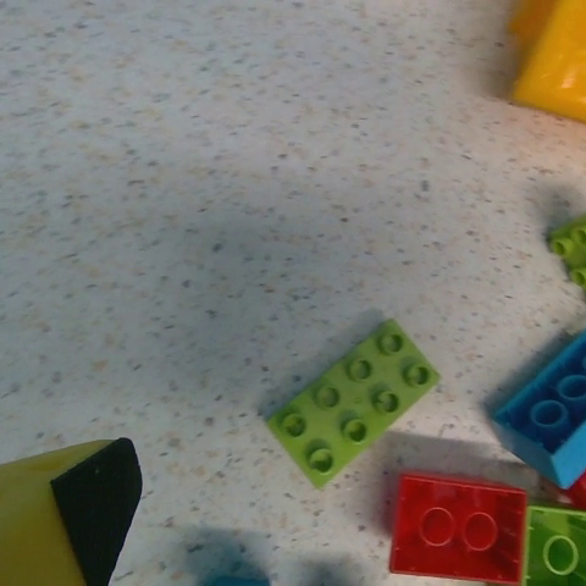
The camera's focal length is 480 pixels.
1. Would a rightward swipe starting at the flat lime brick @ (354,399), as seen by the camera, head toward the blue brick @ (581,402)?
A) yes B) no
A) yes
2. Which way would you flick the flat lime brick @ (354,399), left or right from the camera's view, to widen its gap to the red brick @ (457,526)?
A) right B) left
B) left
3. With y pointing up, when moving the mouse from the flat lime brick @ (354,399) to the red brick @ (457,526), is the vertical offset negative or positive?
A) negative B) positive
A) negative
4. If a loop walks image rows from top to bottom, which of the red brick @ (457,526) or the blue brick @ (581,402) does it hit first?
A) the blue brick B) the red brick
A) the blue brick
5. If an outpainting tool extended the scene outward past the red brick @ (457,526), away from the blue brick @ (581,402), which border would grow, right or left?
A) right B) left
B) left
